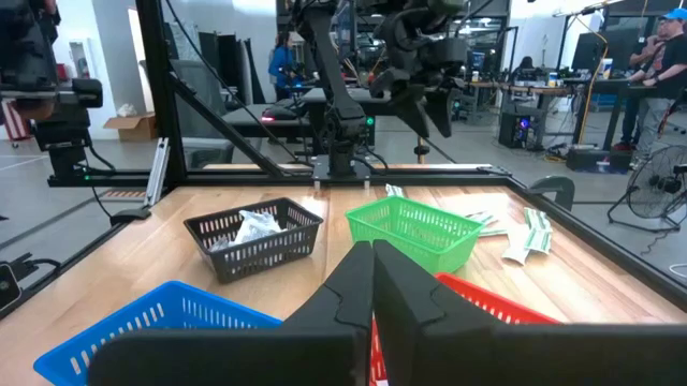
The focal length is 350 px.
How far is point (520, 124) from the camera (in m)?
3.724
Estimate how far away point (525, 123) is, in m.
3.705
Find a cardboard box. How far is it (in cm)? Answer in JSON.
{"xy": [136, 128], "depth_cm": 400.2}
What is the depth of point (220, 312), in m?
0.302
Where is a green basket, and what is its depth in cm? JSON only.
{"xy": [430, 234], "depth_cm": 50.6}
